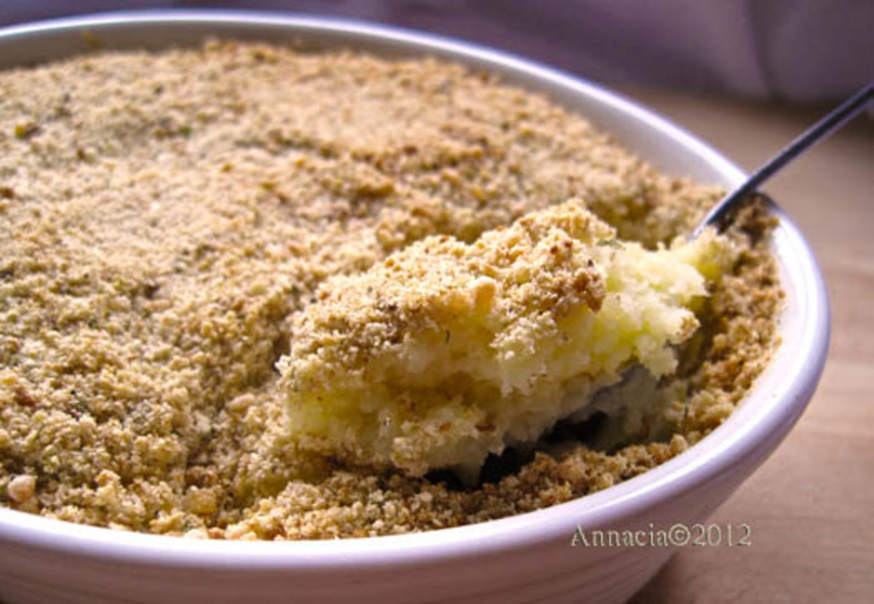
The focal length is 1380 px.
Distance of the scoop of potato from camera < 150 mm?
no
depth from camera for the point at (571, 348)
Estimated at 269 mm.
depth of the point at (157, 304)
About 292 mm from the camera.
Please tell me the depth of the point at (11, 216) as seen from the camera.
Close to 304 mm.
